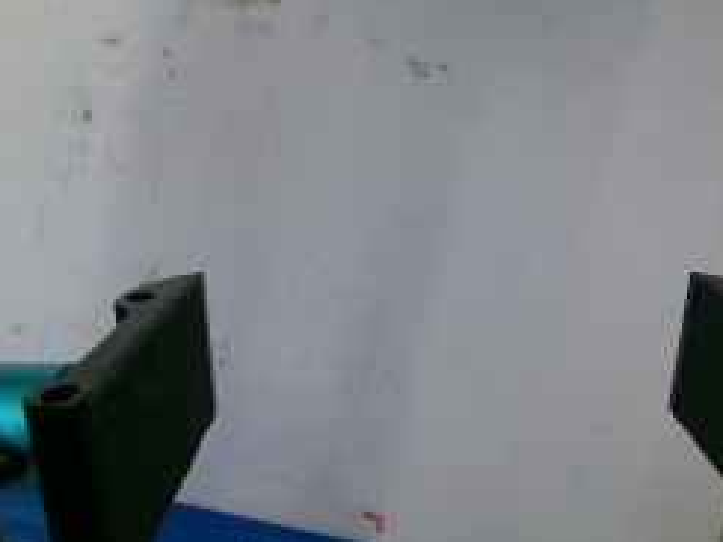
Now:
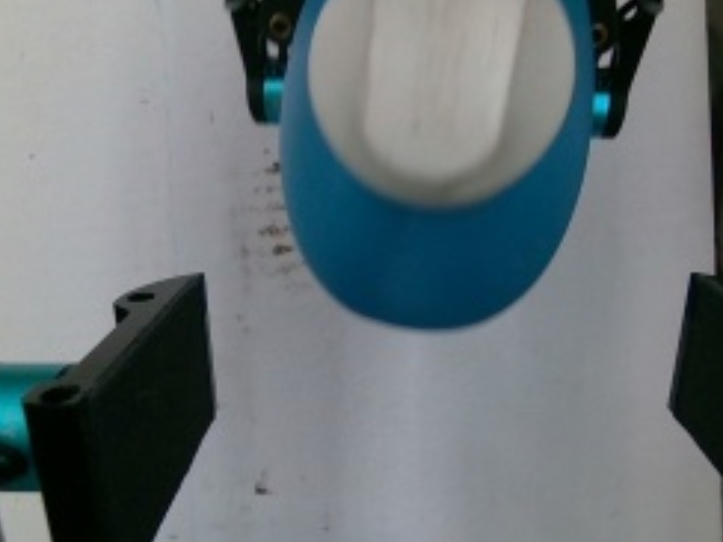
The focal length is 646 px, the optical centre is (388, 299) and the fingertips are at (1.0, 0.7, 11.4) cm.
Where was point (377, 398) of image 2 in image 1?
[327, 203]
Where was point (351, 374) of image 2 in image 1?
[299, 163]
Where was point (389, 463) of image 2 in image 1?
[323, 294]
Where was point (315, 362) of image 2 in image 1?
[255, 136]
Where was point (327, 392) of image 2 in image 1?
[262, 180]
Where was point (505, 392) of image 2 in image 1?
[498, 234]
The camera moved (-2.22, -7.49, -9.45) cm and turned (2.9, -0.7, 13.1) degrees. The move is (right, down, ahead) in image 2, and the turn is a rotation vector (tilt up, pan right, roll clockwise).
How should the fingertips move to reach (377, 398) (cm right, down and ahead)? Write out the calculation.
In image 1: (327, 203)
Lens distortion: small
Corrected for the turn = (327, 203) rotated by (-2.9, 0.7, -13.1) degrees = (319, 251)
Disparity in y = 251 - 398 = -147 px
Pixels from centre = 251 - 299 = -48 px
Depth = (focal length * move down - pixels from centre * move ahead) / disparity = (646 * (-7.49) - (-48) * (-9.45)) / (-147) = (-4838.54 - 453.6) / (-147) = -5292.14 / (-147) = 36.0 cm
Right of the camera = (x - centre x) * depth / focal length = (377 - 388) * 36.0 / 646 = -0.6 cm
Down from the camera = (y - centre y) * depth / focal length = (398 - 299) * 36.0 / 646 = 5.5 cm
From the fingertips = (right, down, depth) - fingertips = (-0.6, 5.5, 36.0) - (1.0, 0.7, 11.4) = (-1.6, 4.8, 24.6) cm
Would closing now pinch that exact spot? no
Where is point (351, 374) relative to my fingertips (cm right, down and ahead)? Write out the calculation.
In image 1: (299, 163)
Lens distortion: small
Corrected for the turn = (299, 163) rotated by (-2.9, 0.7, -13.1) degrees = (283, 219)
Disparity in y = 219 - 374 = -155 px
Pixels from centre = 219 - 299 = -80 px
Depth = (focal length * move down - pixels from centre * move ahead) / disparity = (646 * (-7.49) - (-80) * (-9.45)) / (-155) = (-4838.54 - 756) / (-155) = -5594.54 / (-155) = 36.1 cm
Right of the camera = (x - centre x) * depth / focal length = (351 - 388) * 36.1 / 646 = -2.1 cm
Down from the camera = (y - centre y) * depth / focal length = (374 - 299) * 36.1 / 646 = 4.2 cm
From the fingertips = (right, down, depth) - fingertips = (-2.1, 4.2, 36.1) - (1.0, 0.7, 11.4) = (-3.1, 3.5, 24.7) cm
Would closing now pinch that exact spot? no
